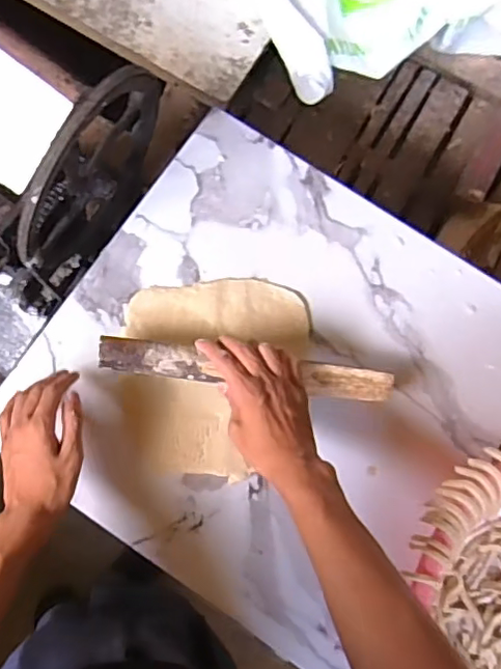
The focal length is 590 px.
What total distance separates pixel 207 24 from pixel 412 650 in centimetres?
101.1

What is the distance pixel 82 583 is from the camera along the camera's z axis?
137.5cm

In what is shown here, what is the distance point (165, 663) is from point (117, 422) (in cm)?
26.0

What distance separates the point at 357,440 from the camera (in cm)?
69.6

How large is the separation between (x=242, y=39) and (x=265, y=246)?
505 millimetres

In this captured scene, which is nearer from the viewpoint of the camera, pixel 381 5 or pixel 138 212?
pixel 138 212

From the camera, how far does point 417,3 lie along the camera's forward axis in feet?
3.43

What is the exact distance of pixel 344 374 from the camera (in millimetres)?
648

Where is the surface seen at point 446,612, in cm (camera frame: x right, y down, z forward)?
(19.8, 30.0, 65.0)

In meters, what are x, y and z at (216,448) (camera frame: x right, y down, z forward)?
(-0.044, 0.129, 0.645)

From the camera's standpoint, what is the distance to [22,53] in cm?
63.9

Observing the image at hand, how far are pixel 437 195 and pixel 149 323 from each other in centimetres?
78.4

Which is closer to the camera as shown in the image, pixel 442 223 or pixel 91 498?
pixel 91 498

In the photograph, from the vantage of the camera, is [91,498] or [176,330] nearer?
[91,498]

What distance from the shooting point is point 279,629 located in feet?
1.99

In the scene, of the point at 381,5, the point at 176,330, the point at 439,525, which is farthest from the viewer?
the point at 381,5

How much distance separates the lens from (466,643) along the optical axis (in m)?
0.64

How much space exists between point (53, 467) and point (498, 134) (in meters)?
1.09

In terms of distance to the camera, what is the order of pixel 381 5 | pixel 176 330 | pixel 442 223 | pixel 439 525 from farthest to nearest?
1. pixel 442 223
2. pixel 381 5
3. pixel 176 330
4. pixel 439 525

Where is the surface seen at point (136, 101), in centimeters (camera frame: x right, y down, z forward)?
(-14.1, -26.4, 70.4)

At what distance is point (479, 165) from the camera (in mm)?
1253

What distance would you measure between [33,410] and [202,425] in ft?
0.65

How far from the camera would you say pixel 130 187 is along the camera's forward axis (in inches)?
33.24
